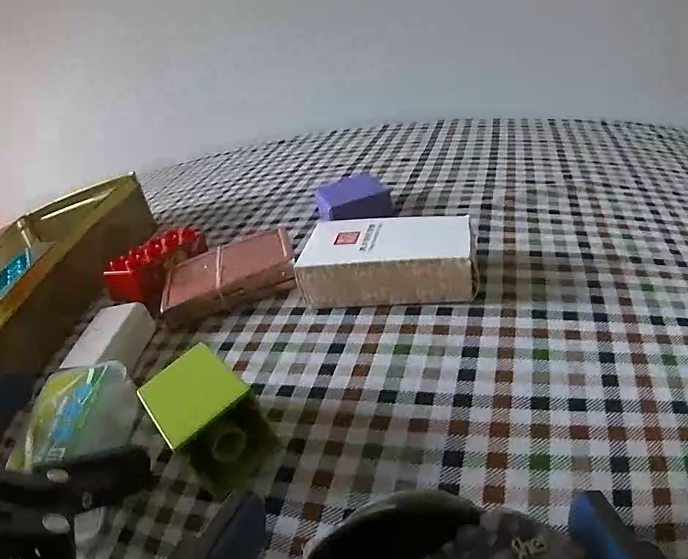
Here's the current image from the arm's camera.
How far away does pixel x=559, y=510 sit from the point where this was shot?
4.1 inches.
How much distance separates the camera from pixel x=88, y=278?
Roughly 10.8 inches.
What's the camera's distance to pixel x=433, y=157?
It's 13.5 inches away.
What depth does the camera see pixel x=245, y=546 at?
Pixel x=245, y=546 sits about 3.4 inches away.
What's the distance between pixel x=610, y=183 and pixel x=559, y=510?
roughly 9.7 inches
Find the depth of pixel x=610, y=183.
Close to 10.5 inches.
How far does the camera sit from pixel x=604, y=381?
It's roughly 5.4 inches from the lens.
